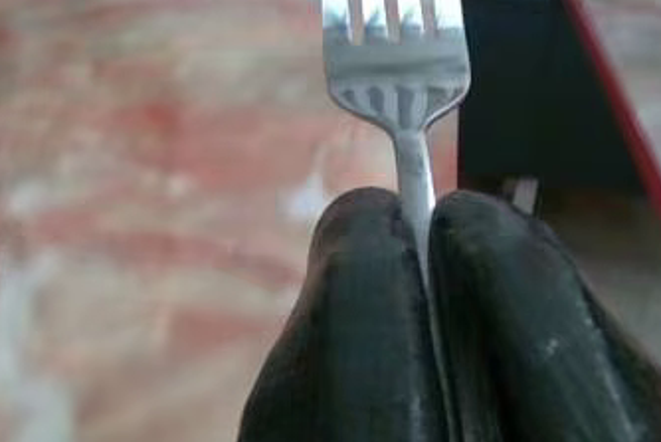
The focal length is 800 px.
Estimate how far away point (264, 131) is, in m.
0.430
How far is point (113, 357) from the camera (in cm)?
27.2
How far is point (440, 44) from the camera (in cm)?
12.9
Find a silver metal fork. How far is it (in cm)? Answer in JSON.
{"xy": [398, 74], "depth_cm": 12.6}
